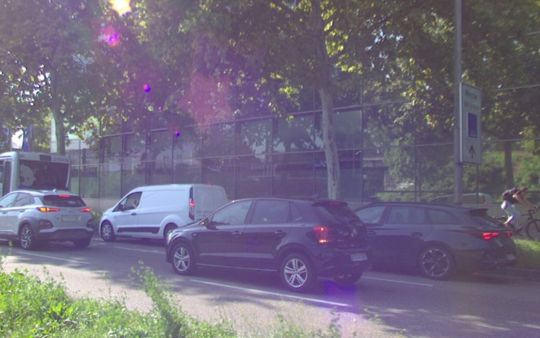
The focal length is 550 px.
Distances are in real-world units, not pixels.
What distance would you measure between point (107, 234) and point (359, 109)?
19.9 meters

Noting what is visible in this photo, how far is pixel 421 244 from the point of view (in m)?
10.9

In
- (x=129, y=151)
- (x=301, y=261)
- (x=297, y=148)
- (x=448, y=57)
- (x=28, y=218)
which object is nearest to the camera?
(x=301, y=261)

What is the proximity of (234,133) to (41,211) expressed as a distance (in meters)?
24.1

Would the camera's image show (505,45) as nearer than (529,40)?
No

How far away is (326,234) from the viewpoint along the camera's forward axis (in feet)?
26.4

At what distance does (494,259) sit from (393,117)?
78.4ft

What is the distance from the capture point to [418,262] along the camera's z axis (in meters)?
10.9

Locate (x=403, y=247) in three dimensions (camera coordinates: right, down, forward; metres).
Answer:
(2.53, 1.46, 11.03)

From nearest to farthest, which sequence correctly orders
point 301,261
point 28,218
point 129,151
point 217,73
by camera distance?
point 301,261 < point 28,218 < point 217,73 < point 129,151

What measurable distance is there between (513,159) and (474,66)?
8.23m

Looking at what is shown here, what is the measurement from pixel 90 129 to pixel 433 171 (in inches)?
1447

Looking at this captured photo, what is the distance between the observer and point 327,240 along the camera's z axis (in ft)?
26.7

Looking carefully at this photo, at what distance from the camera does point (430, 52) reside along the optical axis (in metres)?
16.6

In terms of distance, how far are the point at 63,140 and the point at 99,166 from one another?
1340 cm

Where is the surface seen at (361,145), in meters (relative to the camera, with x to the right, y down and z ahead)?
(4.15, -1.04, 26.51)

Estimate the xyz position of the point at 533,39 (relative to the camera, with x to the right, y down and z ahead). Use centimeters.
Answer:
(753, -361, 1705)

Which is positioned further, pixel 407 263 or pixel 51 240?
pixel 51 240

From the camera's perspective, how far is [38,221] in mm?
13211

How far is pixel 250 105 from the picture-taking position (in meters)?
21.9

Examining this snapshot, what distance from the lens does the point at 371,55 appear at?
52.7ft

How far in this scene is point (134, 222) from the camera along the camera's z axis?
16206mm

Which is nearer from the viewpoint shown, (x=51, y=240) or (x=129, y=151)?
(x=51, y=240)
